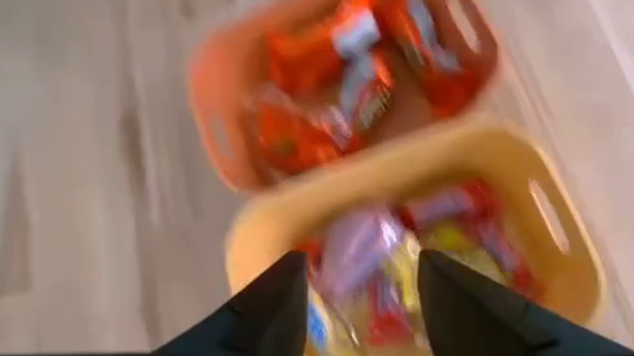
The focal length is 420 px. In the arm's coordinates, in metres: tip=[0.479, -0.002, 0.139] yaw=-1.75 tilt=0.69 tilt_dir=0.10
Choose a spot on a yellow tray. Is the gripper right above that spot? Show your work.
Yellow tray: at (459, 149)
Where the gripper would land: (399, 298)
Offset right in the picture ≈ 0.035 m
Offset up in the picture ≈ 0.070 m
Picture right, in the arm's axes = (cos(yaw), sin(yaw)) = (cos(-1.75), sin(-1.75)) = (-0.178, -0.984)
Picture up, in the arm's axes = (-sin(yaw), cos(yaw)) = (0.984, -0.178)
Move = offset right * picture right + offset up * picture up = 0.035 * (-0.178, -0.984) + 0.070 * (0.984, -0.178) = (0.063, -0.047) m
Goal = tip + move = (0.479, -0.002) + (0.063, -0.047) = (0.542, -0.049) m
Length of the move = sqrt(0.063^2 + (-0.047)^2) = 0.079 m
Lined up (within 0.02 m)? 0.079 >= 0.02, so no
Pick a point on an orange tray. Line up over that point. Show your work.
Orange tray: at (227, 71)
Where the gripper would land: (399, 298)
Offset right in the picture ≈ -0.096 m
Offset up in the picture ≈ 0.134 m
Picture right, in the arm's axes = (cos(yaw), sin(yaw)) = (cos(-1.75), sin(-1.75)) = (-0.178, -0.984)
Picture up, in the arm's axes = (-sin(yaw), cos(yaw)) = (0.984, -0.178)
Move = offset right * picture right + offset up * picture up = -0.096 * (-0.178, -0.984) + 0.134 * (0.984, -0.178) = (0.149, 0.071) m
Goal = tip + move = (0.479, -0.002) + (0.149, 0.071) = (0.628, 0.069) m
Length of the move = sqrt(0.149^2 + 0.071^2) = 0.165 m
Lined up before moving (within 0.02 m)? 0.165 >= 0.02, so no
